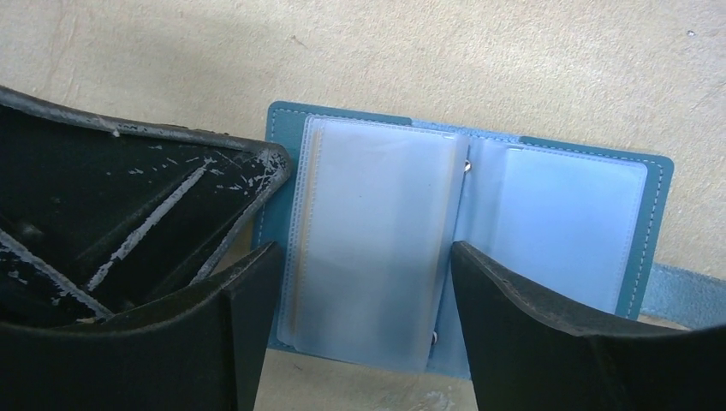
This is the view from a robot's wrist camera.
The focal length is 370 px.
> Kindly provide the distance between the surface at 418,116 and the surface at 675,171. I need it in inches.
The surface at 418,116 and the surface at 675,171 are 4.1 in apart.
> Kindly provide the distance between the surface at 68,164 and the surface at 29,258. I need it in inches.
The surface at 68,164 and the surface at 29,258 are 1.0 in apart.
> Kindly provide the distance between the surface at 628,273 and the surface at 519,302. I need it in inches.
The surface at 628,273 and the surface at 519,302 are 3.5 in apart.
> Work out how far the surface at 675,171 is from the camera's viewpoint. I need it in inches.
In camera coordinates, the surface at 675,171 has a depth of 5.7 in.
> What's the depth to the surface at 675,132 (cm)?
The estimated depth of the surface at 675,132 from the camera is 14.3 cm.
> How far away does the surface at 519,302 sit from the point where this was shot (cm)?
The camera sees the surface at 519,302 at a depth of 8.6 cm.
